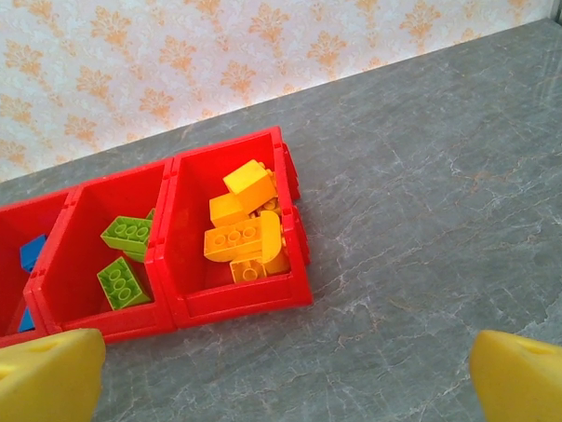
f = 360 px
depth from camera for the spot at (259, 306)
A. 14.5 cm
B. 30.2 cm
B
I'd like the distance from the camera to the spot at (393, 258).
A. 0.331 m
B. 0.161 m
A
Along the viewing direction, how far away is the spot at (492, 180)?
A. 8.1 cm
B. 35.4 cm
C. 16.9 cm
B
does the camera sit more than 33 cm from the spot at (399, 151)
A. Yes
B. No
A
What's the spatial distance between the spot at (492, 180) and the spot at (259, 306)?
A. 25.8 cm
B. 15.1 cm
A
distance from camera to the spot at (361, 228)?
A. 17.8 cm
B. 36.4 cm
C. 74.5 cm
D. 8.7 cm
B
